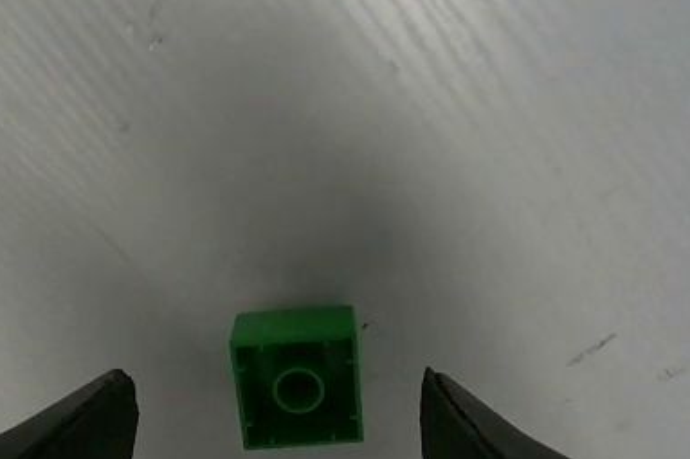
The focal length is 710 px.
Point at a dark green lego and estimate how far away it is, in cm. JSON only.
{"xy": [292, 355], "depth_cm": 18.1}
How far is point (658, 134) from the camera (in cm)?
17.7
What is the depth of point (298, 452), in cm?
21.4
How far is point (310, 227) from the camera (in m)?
0.187
